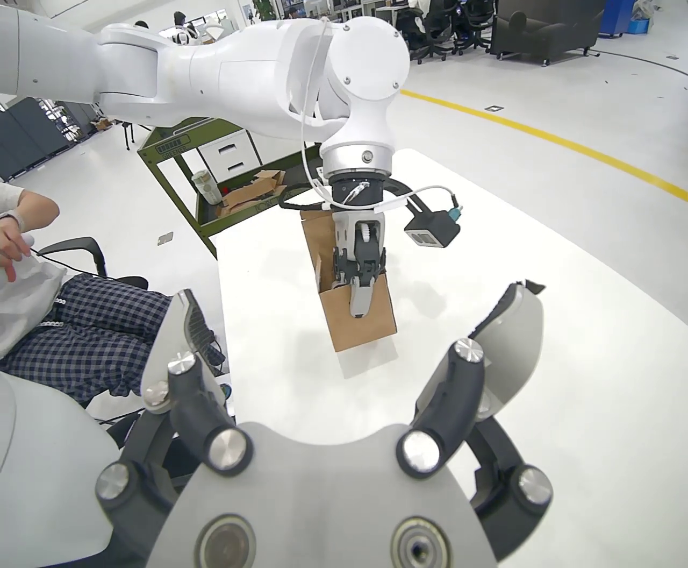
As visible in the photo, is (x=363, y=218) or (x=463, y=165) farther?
(x=463, y=165)

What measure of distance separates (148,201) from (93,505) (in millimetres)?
2566

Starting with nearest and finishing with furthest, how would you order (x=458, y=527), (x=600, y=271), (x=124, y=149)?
(x=458, y=527) < (x=600, y=271) < (x=124, y=149)

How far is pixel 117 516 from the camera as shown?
0.054m

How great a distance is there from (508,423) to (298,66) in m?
0.433

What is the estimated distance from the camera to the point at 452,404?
0.065 meters

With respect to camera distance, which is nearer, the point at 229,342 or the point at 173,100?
the point at 173,100

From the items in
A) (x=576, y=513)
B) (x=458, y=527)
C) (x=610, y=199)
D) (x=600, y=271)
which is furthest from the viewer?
(x=610, y=199)

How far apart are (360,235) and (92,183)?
12.889ft

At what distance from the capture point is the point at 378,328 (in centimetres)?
31.7

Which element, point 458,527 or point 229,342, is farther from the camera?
point 229,342

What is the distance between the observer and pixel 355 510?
4.9 centimetres

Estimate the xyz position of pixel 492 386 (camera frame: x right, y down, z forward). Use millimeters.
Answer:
(49, 36, 78)

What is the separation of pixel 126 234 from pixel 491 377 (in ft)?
8.409

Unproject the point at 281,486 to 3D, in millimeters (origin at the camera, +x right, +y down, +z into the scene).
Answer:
(-12, 46, 53)

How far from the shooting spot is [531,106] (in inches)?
72.72

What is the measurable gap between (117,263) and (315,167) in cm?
160.2

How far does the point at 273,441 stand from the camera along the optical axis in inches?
2.39

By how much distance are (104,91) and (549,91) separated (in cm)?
292.7

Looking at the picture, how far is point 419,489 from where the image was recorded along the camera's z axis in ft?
0.172

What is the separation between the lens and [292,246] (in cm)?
57.3

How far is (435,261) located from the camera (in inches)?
17.83

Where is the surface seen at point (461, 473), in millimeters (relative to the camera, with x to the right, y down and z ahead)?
(136, 217, 264)
